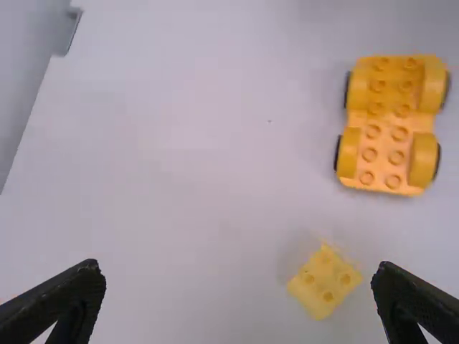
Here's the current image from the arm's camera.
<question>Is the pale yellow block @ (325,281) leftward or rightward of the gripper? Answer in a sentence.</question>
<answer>To bring the tool in line with the pale yellow block @ (325,281), nudge it right.</answer>
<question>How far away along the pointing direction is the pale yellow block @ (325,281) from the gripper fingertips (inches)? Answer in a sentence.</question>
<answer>Counting only the direction the gripper points, the pale yellow block @ (325,281) is ahead of the jaw tips by 2.6 in.</answer>
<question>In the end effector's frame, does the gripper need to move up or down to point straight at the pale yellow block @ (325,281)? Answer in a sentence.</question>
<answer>In the end effector's frame, the vertical direction toward the pale yellow block @ (325,281) is down.</answer>
